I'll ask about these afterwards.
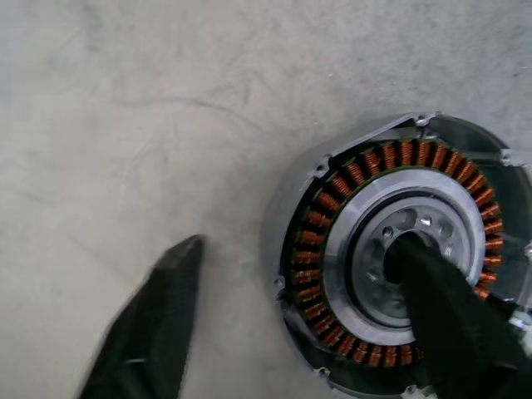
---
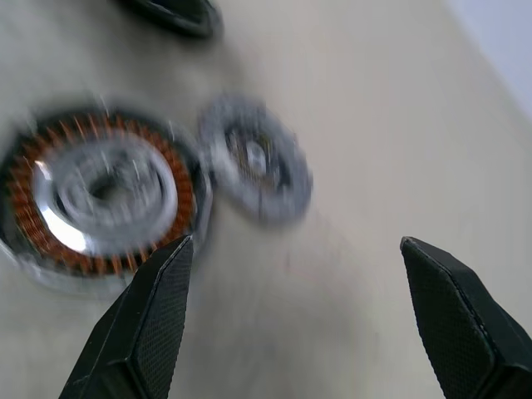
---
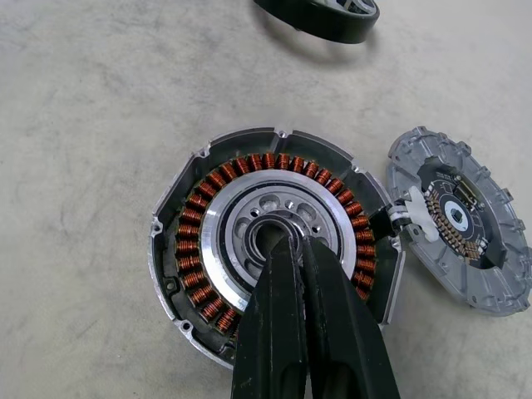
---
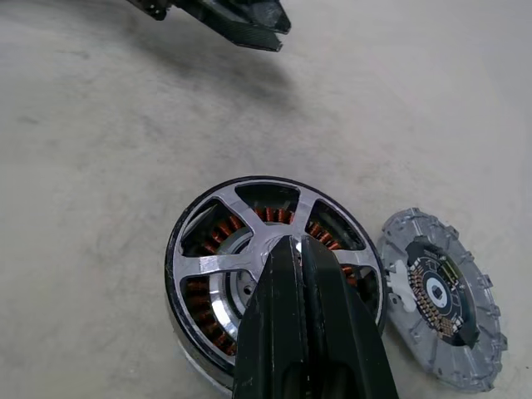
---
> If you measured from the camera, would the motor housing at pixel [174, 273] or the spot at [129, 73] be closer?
The motor housing at pixel [174, 273] is closer to the camera.
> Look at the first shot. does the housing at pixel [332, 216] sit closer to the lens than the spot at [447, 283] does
No.
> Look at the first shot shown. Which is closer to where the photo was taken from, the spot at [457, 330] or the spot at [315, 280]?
The spot at [457, 330] is closest.
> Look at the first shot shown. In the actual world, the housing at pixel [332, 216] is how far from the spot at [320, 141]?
My estimate is 3.0 cm.
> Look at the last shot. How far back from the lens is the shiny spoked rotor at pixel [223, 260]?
Around 11.5 cm.
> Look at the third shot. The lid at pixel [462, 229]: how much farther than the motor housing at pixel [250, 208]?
Looks like 3.6 cm.
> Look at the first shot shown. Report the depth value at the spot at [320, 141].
Somewhere near 11.3 cm.
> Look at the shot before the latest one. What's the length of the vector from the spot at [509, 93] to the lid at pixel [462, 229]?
roughly 15.4 cm
